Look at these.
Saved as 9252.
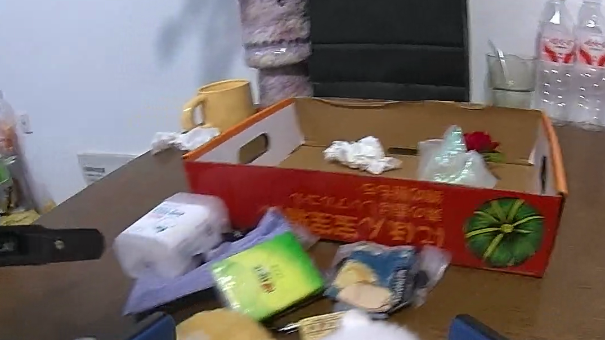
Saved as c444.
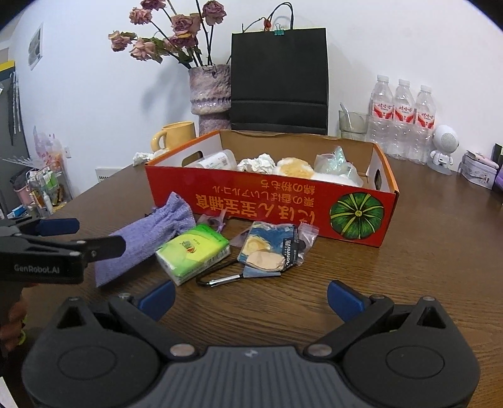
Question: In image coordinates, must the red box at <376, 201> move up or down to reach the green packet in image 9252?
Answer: down

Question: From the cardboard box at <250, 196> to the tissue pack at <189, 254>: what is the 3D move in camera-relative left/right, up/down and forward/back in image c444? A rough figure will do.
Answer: left by 59 mm; down by 62 mm; back by 50 mm

